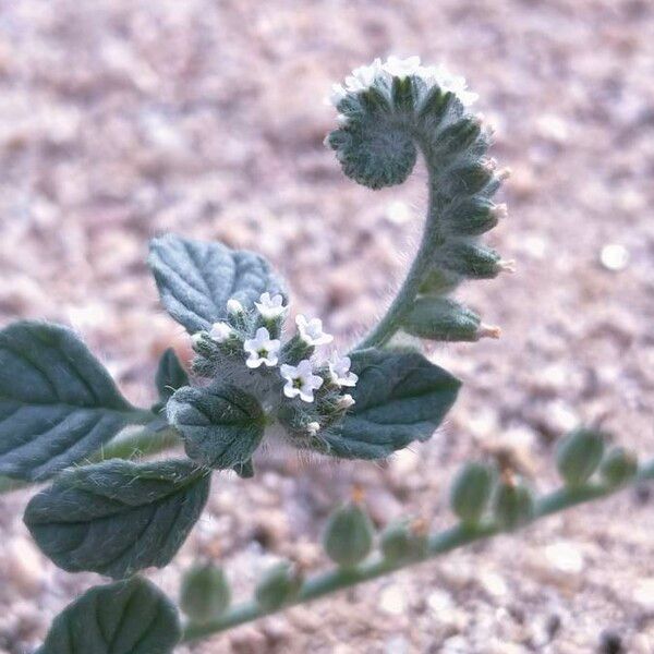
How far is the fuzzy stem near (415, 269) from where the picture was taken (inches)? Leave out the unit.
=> 5.2
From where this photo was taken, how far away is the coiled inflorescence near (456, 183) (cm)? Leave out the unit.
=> 12.9
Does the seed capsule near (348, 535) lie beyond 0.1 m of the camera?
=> yes
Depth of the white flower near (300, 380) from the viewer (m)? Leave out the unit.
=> 0.124
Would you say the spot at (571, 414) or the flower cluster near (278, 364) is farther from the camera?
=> spot at (571, 414)
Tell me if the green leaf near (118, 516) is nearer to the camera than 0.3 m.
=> yes
